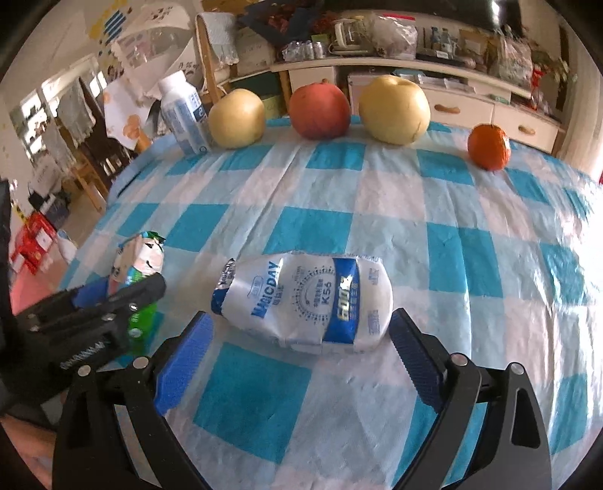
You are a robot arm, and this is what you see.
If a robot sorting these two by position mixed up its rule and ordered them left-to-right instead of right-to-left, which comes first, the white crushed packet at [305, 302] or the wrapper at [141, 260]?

The wrapper

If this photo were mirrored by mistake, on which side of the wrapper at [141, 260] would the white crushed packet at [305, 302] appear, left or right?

Left

